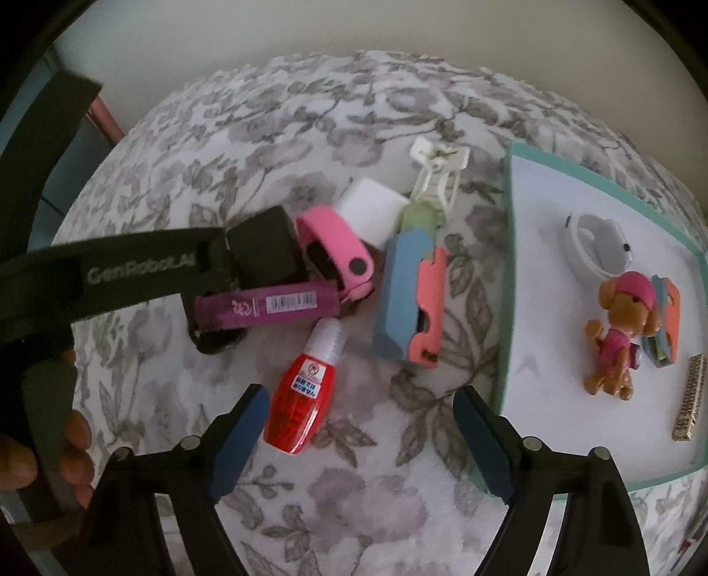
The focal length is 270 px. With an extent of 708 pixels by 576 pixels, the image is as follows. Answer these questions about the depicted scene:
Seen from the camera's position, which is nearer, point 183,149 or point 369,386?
point 369,386

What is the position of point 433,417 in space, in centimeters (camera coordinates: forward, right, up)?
(13.7, 4.1, -5.7)

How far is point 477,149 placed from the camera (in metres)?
0.194

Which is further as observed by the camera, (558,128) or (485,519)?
(558,128)

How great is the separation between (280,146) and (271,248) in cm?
14.8

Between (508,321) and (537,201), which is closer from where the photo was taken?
(508,321)

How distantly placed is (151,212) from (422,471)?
1.152 feet

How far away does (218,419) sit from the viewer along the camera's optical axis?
0.262 ft

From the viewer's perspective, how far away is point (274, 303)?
0.453 ft

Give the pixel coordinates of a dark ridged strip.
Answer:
(688, 399)

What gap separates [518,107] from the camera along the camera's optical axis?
21.5 cm

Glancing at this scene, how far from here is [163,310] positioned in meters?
0.182

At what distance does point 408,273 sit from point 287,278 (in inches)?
2.59

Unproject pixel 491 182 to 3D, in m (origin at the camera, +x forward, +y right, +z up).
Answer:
(0.182, 0.106, 0.104)

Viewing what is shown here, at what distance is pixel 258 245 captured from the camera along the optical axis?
153 millimetres

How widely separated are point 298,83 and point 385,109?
0.175 m

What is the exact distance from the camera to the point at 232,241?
0.510 feet

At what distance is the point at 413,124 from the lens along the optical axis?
0.214m
